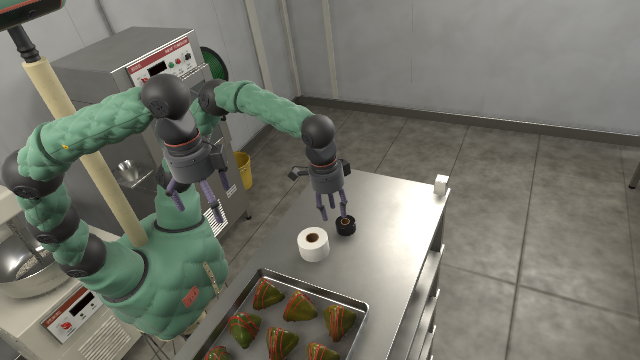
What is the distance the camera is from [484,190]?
3043 millimetres

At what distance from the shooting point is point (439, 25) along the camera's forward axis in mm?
3359

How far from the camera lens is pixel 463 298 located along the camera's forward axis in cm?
233.9

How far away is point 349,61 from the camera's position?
3.961 meters

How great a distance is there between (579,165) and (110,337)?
11.396 feet

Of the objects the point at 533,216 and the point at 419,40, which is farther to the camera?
the point at 419,40

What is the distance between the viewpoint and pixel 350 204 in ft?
3.872

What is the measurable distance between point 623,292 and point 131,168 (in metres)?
2.828

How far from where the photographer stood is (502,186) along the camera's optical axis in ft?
10.014

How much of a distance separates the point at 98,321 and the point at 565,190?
3.164 m

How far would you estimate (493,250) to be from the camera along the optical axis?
2586mm

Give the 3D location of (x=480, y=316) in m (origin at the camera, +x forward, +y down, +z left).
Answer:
(2.237, 0.776, -0.913)

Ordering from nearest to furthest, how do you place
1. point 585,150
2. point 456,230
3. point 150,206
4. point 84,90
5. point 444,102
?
point 84,90 → point 150,206 → point 456,230 → point 585,150 → point 444,102

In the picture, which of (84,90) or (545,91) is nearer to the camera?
(84,90)

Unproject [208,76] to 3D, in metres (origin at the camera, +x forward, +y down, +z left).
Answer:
(2.371, -0.624, 0.672)

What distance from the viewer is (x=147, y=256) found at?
3.982 ft

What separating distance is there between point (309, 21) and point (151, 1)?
1.669m

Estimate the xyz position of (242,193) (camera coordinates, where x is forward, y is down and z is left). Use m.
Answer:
(2.941, 0.101, 0.579)

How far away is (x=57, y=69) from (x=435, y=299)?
2124mm

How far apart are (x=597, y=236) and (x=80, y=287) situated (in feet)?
9.943

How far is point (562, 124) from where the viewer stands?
3391 millimetres

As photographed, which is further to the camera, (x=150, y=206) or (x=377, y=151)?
(x=377, y=151)

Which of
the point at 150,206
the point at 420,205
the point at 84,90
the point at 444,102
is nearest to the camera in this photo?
the point at 420,205
